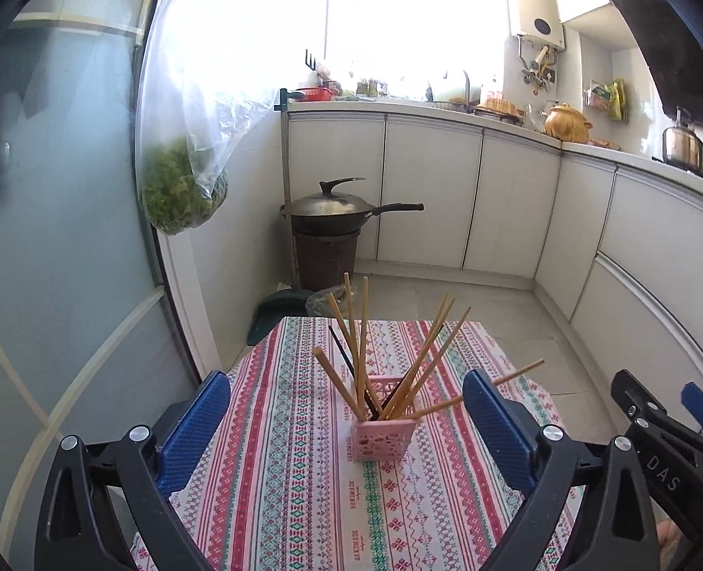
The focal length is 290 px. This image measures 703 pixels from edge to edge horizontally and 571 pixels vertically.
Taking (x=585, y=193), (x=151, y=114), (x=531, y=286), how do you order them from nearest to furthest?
(x=151, y=114)
(x=585, y=193)
(x=531, y=286)

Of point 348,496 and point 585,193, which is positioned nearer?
point 348,496

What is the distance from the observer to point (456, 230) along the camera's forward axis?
121.6 centimetres

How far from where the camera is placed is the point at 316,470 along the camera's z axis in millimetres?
323

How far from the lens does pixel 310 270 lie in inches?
42.81

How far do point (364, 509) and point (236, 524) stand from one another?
161mm

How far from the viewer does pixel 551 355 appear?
897 mm

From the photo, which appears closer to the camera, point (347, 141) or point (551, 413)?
point (551, 413)

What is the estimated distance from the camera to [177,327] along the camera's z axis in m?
0.39

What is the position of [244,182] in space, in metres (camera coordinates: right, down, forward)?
(-0.324, -0.315, 0.798)

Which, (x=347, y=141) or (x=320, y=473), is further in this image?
(x=347, y=141)

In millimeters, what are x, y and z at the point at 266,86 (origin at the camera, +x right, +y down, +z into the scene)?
(-98, -234, 269)

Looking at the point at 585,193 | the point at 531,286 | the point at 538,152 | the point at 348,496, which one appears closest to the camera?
the point at 348,496

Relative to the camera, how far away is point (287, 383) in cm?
46.2

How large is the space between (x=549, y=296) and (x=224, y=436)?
137.9 cm

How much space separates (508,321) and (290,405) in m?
1.03

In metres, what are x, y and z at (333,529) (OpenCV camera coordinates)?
(-0.020, 0.287, 0.249)

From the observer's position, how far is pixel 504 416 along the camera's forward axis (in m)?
0.07

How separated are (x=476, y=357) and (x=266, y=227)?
0.83 meters

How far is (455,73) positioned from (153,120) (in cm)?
152.8

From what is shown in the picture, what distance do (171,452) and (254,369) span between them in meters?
0.47

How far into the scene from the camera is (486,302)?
1.22 metres

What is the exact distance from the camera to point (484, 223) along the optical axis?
1.18 metres
